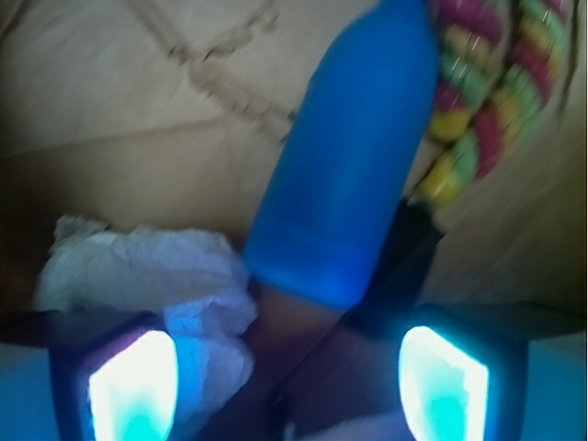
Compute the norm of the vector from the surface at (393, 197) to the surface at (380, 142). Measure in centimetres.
1.6 centimetres.
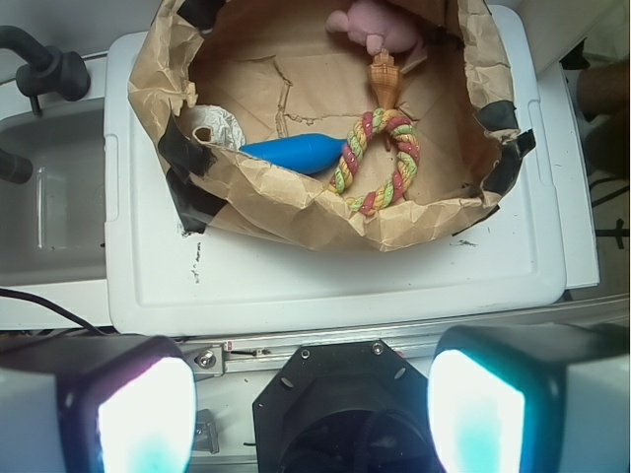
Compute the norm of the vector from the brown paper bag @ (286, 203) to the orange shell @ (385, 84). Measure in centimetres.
16.1 centimetres.
